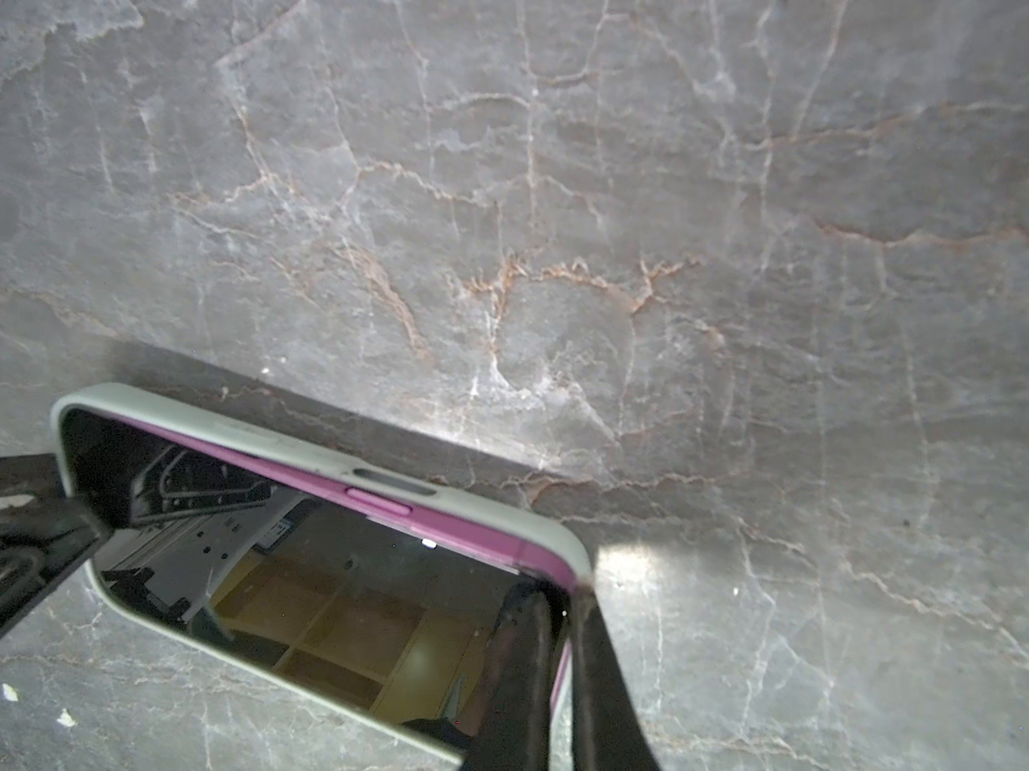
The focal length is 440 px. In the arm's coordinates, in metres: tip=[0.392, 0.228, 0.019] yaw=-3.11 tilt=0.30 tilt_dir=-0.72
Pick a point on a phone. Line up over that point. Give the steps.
Phone: pixel (338, 574)
Spot straight below the gripper: (569, 559)
Error right in the picture ~ -0.070 m
Error up in the picture ~ -0.015 m
Picture right, in the arm's axes = (cos(yaw), sin(yaw)) = (cos(-3.11), sin(-3.11)) = (-1.000, -0.032)
Picture up, in the arm's axes = (-sin(yaw), cos(yaw)) = (0.032, -1.000)
Move = error right * picture right + error up * picture up = -0.070 * (-1.000, -0.032) + (-0.015) * (0.032, -1.000) = (0.070, 0.017) m
New position = tip + move = (0.392, 0.228) + (0.070, 0.017) = (0.462, 0.245) m
Distance to move = sqrt(0.070**2 + 0.017**2) = 0.072 m
Lined up before moving (within 0.02 m)? 0.072 >= 0.02, so no
